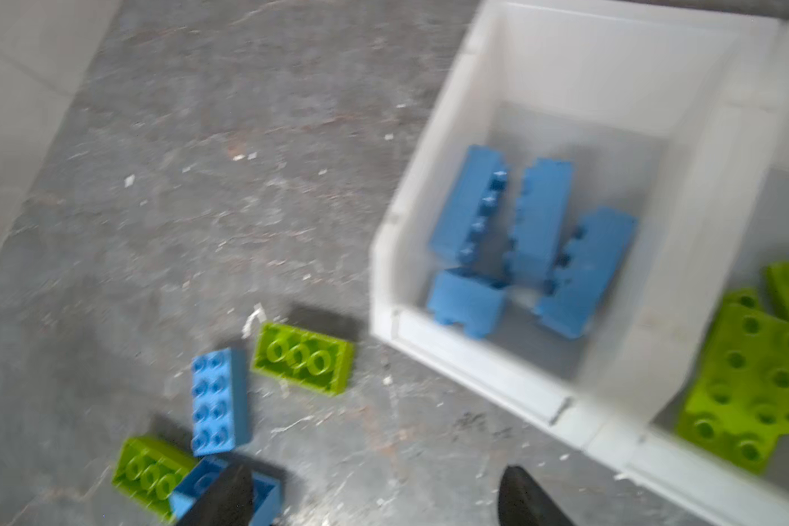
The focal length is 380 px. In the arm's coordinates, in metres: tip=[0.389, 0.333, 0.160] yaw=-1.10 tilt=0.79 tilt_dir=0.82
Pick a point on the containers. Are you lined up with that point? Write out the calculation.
Containers: at (619, 16)
Where the gripper would land if lowered straight down: (453, 416)
Gap right in the picture ≈ 0.094 m
Gap up in the picture ≈ 0.167 m
Picture right, in the arm's axes = (cos(yaw), sin(yaw)) = (cos(-1.10), sin(-1.10)) = (0.454, -0.891)
Picture up, in the arm's axes = (-sin(yaw), cos(yaw)) = (0.891, 0.454)
Move = gap right · picture right + gap up · picture up = 0.094 · (0.454, -0.891) + 0.167 · (0.891, 0.454) = (0.191, -0.008) m
New position = tip + move = (0.389, 0.333) + (0.191, -0.008) = (0.580, 0.325) m
Distance to move = √(0.191² + (-0.008)²) = 0.191 m
Lined up (within 0.02 m)? 0.191 ≥ 0.02, so no
